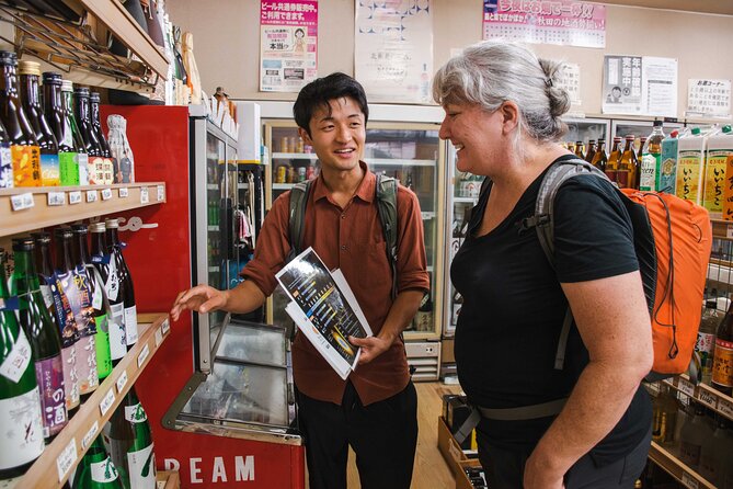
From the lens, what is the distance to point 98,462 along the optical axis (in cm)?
138

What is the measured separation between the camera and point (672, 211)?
1455mm

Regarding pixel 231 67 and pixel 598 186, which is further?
pixel 231 67

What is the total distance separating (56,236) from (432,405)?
328 centimetres

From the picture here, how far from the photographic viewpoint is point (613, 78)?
15.6ft

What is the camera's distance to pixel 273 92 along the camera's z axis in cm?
434

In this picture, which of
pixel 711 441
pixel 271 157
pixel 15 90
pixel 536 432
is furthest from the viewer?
pixel 271 157

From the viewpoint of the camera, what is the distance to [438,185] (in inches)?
172

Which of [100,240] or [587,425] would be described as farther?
[100,240]

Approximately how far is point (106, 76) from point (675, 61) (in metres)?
5.10

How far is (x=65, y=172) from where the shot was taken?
1041mm

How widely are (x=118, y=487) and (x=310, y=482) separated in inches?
29.2

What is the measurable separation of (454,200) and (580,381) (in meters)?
3.53

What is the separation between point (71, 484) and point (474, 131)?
4.64 feet

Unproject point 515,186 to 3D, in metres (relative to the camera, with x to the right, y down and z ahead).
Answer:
(0.36, -0.14, 1.24)

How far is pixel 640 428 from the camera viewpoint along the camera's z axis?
1.24 m

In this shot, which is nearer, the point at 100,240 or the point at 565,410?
the point at 565,410

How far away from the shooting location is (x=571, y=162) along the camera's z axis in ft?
3.80

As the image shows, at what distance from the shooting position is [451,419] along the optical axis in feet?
10.0

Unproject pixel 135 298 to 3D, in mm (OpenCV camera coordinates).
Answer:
(-782, 183, 1730)

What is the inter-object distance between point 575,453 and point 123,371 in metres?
1.01

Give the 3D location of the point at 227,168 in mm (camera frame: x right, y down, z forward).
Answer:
(-719, -393, 2643)

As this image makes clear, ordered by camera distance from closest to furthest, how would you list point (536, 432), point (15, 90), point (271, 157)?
point (15, 90), point (536, 432), point (271, 157)
